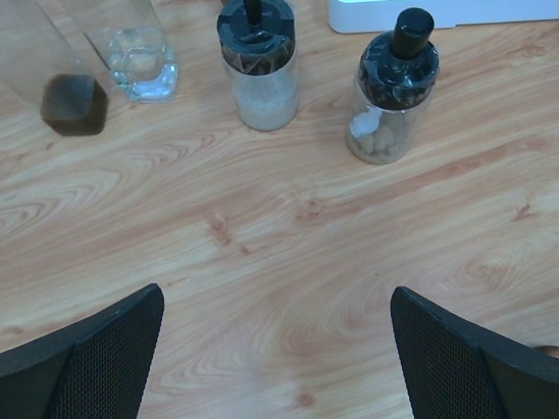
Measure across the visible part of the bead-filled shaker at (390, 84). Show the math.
Physical size ≈ 5.9 cm
Edges: (357, 74), (431, 97)
Size in the image = √((431 - 357)² + (97 - 74)²) = 77 px
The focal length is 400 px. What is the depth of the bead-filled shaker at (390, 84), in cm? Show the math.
Distance = focal length × physical size / size in the image = 400 × 5.9 / 77 = 30.6 cm
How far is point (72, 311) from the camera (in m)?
0.368
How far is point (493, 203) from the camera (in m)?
0.370
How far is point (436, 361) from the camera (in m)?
0.108
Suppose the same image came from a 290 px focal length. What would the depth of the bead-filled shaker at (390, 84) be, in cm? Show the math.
Distance = focal length × physical size / size in the image = 290 × 5.9 / 77 = 22.2 cm
